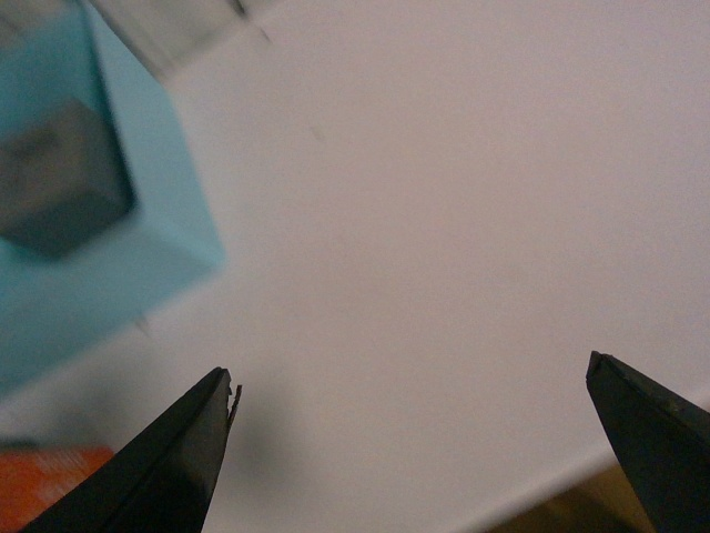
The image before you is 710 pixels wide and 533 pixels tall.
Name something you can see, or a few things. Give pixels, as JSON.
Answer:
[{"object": "box", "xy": [101, 255]}]

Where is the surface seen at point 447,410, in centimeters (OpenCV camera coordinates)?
(5.9, 8.8, 28.2)

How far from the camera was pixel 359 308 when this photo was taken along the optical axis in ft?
1.070

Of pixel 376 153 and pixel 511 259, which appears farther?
pixel 376 153

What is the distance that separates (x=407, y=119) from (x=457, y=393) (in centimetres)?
22.4

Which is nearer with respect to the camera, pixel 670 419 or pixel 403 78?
pixel 670 419

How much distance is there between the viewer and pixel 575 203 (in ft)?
0.984

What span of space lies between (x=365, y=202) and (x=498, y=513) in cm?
23.3

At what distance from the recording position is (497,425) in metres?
0.269

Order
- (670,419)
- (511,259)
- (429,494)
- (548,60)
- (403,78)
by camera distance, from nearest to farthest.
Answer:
1. (670,419)
2. (429,494)
3. (511,259)
4. (548,60)
5. (403,78)

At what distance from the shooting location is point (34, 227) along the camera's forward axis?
1.113ft

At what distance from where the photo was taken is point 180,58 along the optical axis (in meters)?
0.439

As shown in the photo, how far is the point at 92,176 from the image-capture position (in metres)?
0.331

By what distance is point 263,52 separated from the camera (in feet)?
1.500

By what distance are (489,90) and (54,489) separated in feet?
1.371

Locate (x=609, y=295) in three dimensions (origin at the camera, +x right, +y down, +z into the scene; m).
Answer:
(0.158, 0.015, 0.273)

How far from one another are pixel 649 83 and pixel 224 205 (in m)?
0.348

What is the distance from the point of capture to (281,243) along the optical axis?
36.8 cm
